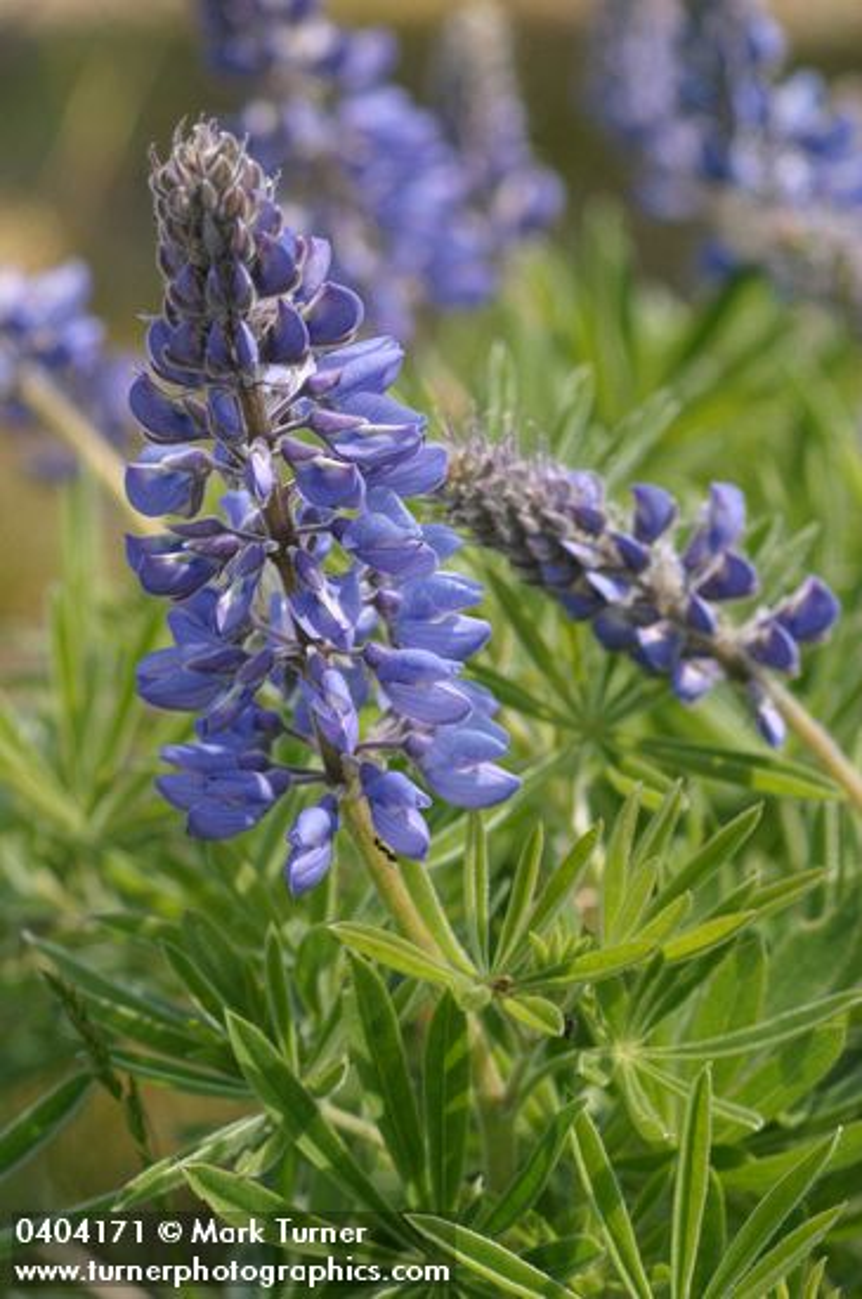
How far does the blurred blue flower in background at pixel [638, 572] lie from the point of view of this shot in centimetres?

45.7 centimetres

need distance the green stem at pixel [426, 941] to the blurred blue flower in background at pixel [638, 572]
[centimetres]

8.2 centimetres

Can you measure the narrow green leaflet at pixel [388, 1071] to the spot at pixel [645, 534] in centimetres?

10.5 centimetres

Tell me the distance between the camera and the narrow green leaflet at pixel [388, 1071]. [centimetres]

41.9 centimetres

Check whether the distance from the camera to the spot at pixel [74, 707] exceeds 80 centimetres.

no

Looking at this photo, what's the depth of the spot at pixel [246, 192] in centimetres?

38.4 centimetres

